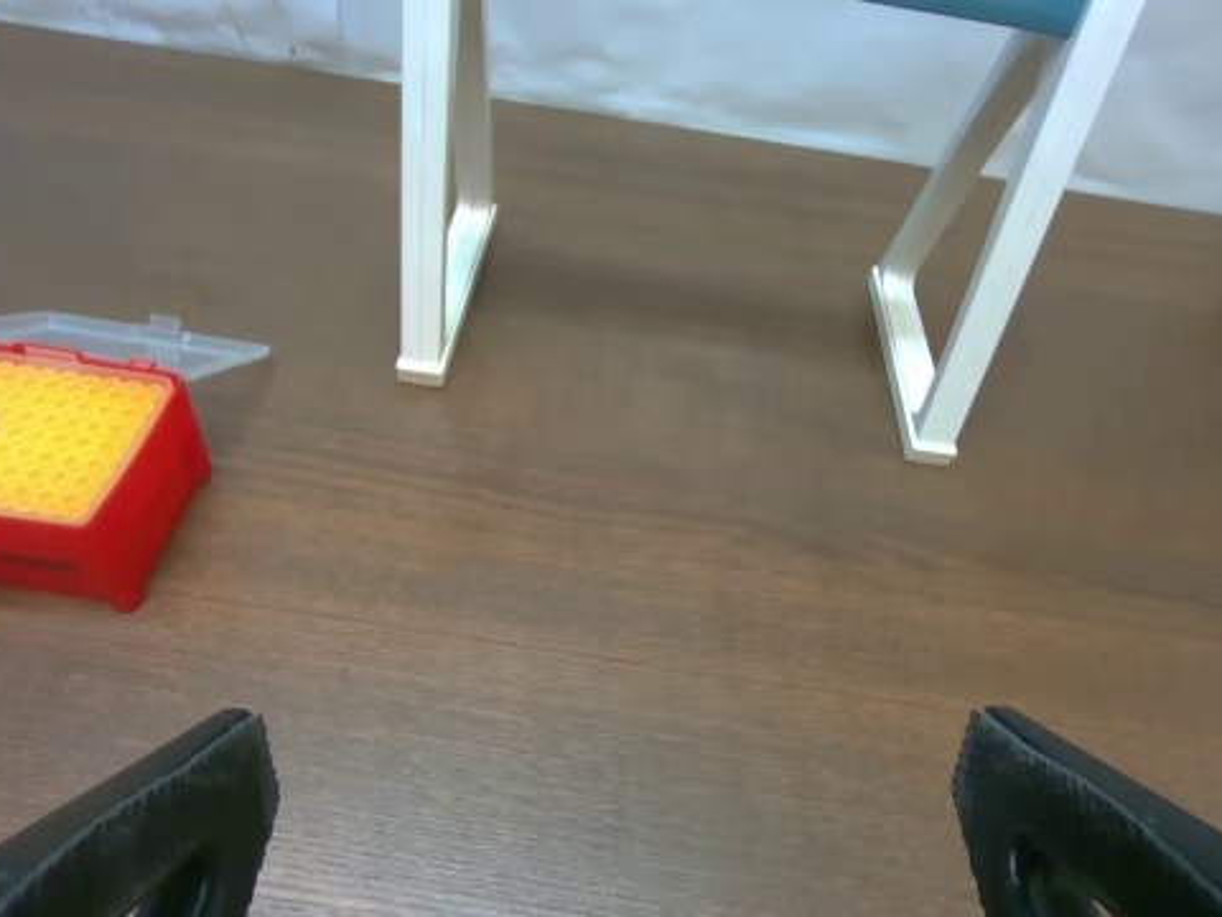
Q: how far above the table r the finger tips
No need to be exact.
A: ~23 centimetres.
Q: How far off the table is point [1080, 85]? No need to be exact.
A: ~20 centimetres.
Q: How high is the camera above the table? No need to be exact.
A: ~33 centimetres.
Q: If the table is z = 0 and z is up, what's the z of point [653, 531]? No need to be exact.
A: ~0 centimetres.
